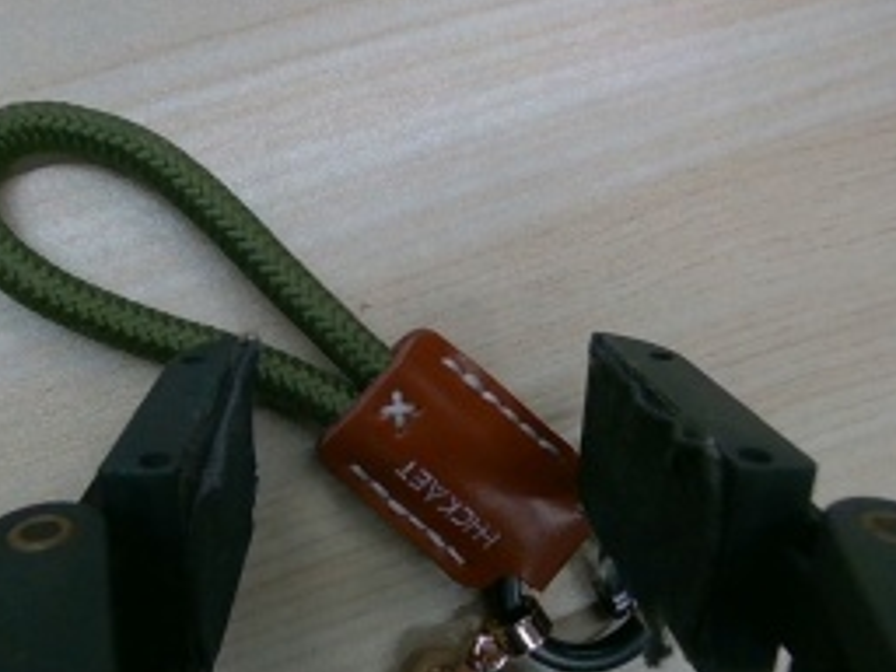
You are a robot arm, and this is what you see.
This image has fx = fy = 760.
- Is the tan leather tag seen at (439, 449) small enough across to fit a 0.5in opening? Yes or no?
= no
- What is the depth value of the tan leather tag seen at (439, 449) in inches? Roughly is fine. Number only.
= 4
